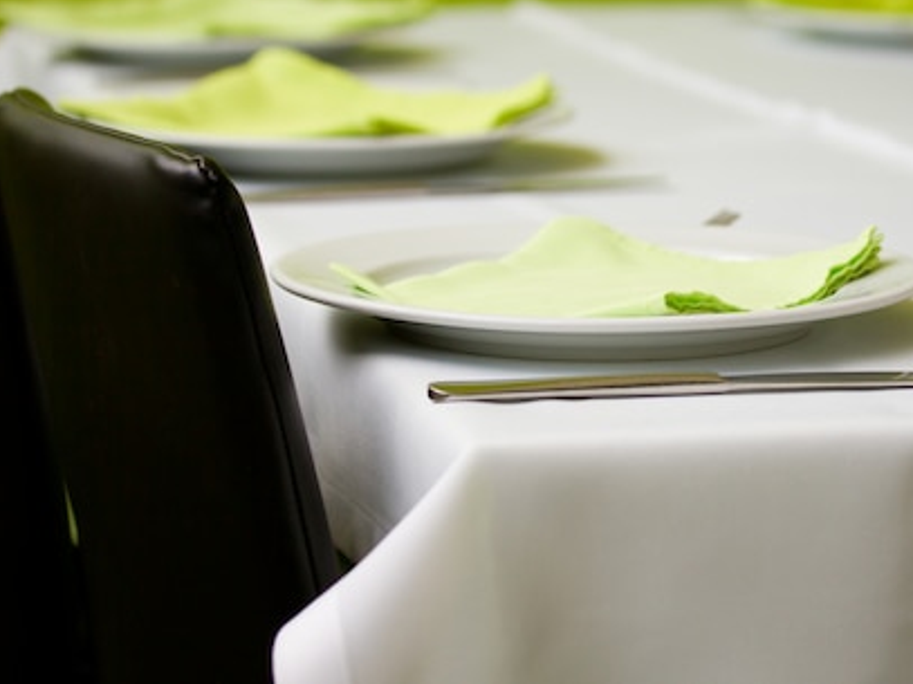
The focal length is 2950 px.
<question>camera to the cloth napkin on plate at (624, 279) distance pls
Use mm.</question>
<answer>1291 mm.</answer>
<question>Tell me the distance from the viewpoint to the knife handle at (579, 386). Use mm.</question>
<answer>1127 mm.</answer>
<question>Find the distance between the silver knife at (712, 384) and the camera. Use mm.</question>
<answer>1133 mm.</answer>
<question>Let me know the depth of the white plate at (575, 333). Use mm.</question>
<answer>1157 mm.</answer>
<question>How far away does the spot at pixel (194, 315) sit from the point where this was shot in mm?</question>
<answer>1138 mm.</answer>
<question>Checking: how far is the spot at pixel (126, 189) from my camera right now in mm?</question>
<answer>1155 mm.</answer>
<question>Report the depth value at the spot at pixel (837, 530). Use mm.</question>
<answer>1096 mm.</answer>
